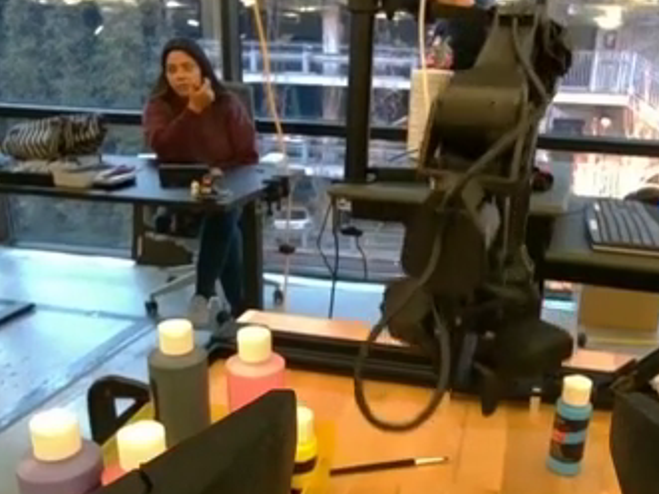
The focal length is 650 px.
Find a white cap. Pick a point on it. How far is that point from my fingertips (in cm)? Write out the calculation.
Where the fingertips would meet: at (452, 420), depth ≈ 11.0 cm
White cap: at (52, 427), depth ≈ 38.7 cm
Forward = object depth − fingertip depth = 38.7 − 11.0 = 27.7 cm
Right of the fingertips ≈ -21.5 cm
Down from the fingertips ≈ 5.3 cm
Straight-line distance = √(forward² + right² + down²) = √(27.7² + (-21.5)² + 5.3²) = 35.5 cm
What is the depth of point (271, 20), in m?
3.371
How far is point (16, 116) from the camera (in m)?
3.663
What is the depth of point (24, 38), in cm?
352.8
